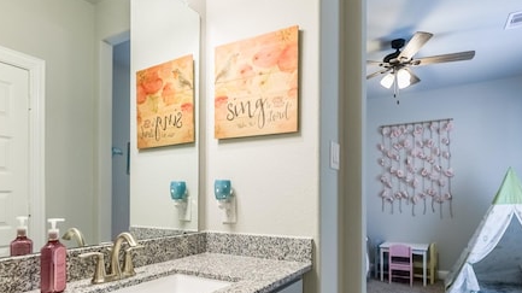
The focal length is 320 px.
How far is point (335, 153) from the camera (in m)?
1.524
